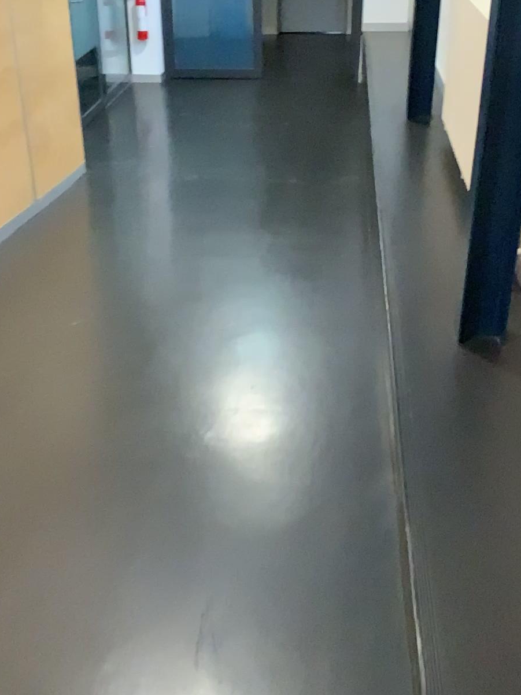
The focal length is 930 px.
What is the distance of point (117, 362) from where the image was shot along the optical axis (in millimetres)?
3532

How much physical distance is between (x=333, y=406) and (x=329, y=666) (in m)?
1.29

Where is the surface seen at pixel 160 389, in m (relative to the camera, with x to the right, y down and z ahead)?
(-0.36, 0.15, 3.31)

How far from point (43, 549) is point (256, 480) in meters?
0.65

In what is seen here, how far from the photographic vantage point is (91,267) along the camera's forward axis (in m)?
4.64

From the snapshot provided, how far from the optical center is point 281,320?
3909mm

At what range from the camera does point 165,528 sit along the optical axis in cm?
247

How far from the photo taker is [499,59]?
292 cm

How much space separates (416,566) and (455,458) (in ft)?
1.48

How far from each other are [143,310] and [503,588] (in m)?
2.38

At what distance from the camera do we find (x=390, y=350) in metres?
3.37

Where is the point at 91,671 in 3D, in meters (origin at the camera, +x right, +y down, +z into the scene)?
(-0.36, 0.69, 1.95)

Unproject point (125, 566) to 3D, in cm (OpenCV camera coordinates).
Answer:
(-34, 55, 230)

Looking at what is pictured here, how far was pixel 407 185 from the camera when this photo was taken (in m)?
4.91

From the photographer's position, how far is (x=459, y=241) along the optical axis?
13.1ft

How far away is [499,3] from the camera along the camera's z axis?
2.85m
